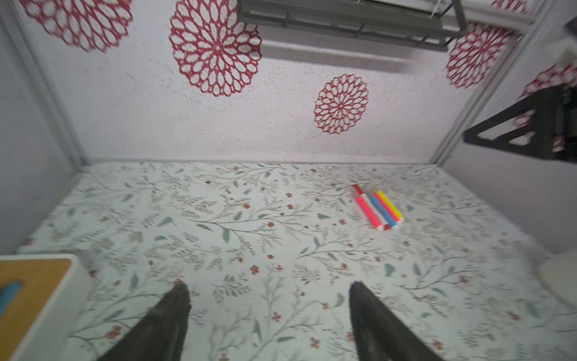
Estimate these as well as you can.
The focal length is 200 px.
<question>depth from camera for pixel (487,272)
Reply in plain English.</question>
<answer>42.0 cm, roughly.</answer>
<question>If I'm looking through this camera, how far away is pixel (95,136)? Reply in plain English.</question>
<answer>About 54.2 cm.</answer>
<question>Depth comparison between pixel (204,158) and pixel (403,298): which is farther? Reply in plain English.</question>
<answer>Pixel (204,158) is the farther one.</answer>
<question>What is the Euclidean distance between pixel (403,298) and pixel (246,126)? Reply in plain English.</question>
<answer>~52.1 cm</answer>
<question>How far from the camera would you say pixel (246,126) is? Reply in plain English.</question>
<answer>60.0 cm, roughly.</answer>
